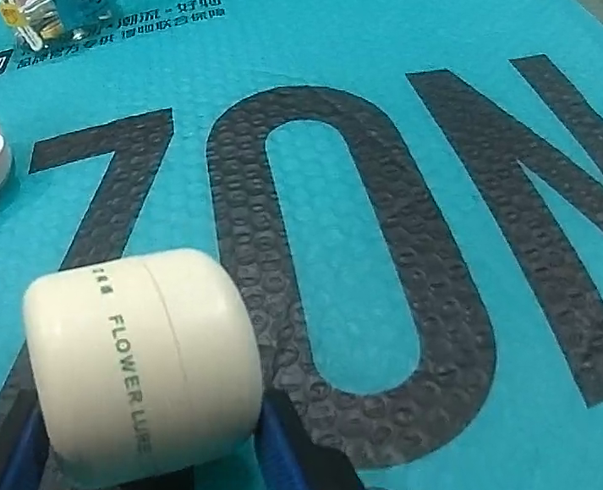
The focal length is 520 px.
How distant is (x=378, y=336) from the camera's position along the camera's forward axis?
0.511 feet

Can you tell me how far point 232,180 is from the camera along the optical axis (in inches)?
7.89

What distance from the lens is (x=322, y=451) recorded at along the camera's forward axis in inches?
3.74

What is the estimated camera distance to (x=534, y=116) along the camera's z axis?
217 millimetres

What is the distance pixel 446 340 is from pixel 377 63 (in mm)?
149

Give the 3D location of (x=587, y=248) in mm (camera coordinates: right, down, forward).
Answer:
(106, 0, 170)

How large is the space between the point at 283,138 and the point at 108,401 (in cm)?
14.7

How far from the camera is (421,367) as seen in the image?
0.486ft

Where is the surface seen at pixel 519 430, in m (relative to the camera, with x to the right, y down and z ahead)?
(0.065, 0.050, 0.133)

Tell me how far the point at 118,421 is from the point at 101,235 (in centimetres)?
10.9

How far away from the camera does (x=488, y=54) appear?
0.249 meters

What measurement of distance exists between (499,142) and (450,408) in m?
0.118

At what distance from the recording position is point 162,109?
9.08 inches

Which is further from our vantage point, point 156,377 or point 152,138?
point 152,138

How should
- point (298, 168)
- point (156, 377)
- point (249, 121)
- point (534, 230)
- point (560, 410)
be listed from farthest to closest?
1. point (249, 121)
2. point (298, 168)
3. point (534, 230)
4. point (560, 410)
5. point (156, 377)

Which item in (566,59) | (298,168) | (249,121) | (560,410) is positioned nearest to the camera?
(560,410)

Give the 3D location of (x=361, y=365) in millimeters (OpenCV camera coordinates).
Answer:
(18, 34, 150)

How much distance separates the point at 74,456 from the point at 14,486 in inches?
0.65

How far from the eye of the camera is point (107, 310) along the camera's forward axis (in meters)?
0.098

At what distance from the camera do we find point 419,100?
0.747 feet

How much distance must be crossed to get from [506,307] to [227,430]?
0.099 m

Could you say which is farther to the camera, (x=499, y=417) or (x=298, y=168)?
(x=298, y=168)

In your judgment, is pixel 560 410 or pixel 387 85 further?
pixel 387 85
